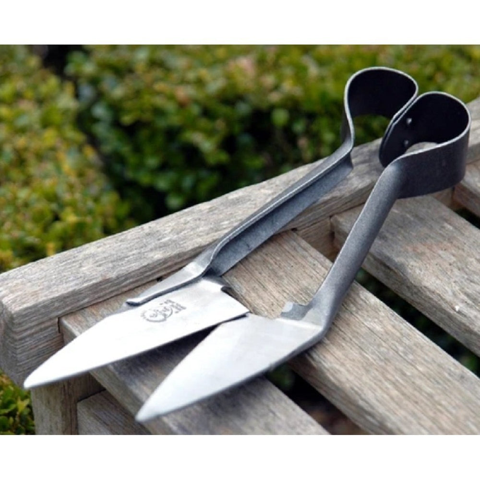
- sensor-to-upper blade at pixel (x=141, y=329) distance: 749 millimeters
- distance camera to pixel (x=479, y=242): 859 millimeters
- measured depth of pixel (x=306, y=221): 878 millimeters
